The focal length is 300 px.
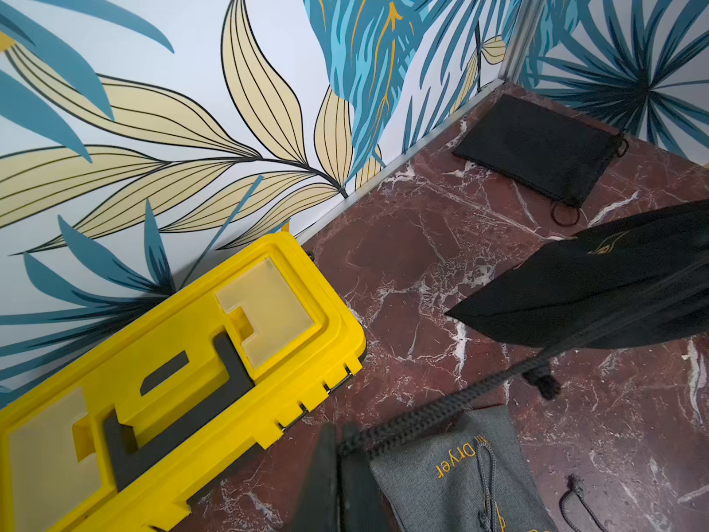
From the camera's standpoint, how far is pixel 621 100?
2.171 ft

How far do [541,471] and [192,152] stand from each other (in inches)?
21.84

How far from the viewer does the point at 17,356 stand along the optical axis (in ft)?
1.09

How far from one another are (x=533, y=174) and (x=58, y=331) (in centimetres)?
77.5

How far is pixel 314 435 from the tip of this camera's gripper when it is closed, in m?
0.35

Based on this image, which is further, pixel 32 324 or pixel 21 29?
pixel 32 324

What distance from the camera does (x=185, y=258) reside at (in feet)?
1.39

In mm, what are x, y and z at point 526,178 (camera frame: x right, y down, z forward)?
(318, -152, 573)

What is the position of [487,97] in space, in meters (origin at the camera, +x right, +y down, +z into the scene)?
(0.309, -0.370, 0.718)

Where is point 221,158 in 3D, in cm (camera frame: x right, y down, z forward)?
(-17.5, -13.1, 37.9)

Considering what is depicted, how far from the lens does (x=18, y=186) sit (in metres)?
0.25

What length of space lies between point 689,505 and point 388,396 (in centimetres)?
34.2

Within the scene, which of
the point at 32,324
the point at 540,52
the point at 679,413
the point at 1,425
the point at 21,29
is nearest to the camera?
the point at 21,29

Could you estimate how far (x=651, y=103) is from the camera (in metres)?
0.63

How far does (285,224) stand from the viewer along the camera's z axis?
1.759ft

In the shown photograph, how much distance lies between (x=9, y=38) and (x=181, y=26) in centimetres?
12.7

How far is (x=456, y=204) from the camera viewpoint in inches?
22.59

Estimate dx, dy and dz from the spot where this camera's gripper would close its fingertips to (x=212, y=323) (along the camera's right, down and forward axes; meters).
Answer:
(-0.139, 0.004, 0.197)

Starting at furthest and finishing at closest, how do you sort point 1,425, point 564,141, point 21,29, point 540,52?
point 540,52 > point 564,141 > point 1,425 > point 21,29

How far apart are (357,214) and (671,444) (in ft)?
1.69

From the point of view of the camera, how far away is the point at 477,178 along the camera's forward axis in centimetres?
60.1

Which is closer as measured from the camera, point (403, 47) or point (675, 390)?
point (675, 390)

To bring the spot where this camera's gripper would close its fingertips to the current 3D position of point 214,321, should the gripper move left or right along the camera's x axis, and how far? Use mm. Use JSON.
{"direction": "left", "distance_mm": 136}

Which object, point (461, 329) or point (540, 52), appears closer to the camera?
point (461, 329)

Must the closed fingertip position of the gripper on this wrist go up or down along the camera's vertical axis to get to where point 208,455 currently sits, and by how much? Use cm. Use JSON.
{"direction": "down", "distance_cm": 10.3}

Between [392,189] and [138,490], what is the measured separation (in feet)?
1.79

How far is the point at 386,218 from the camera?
22.34 inches
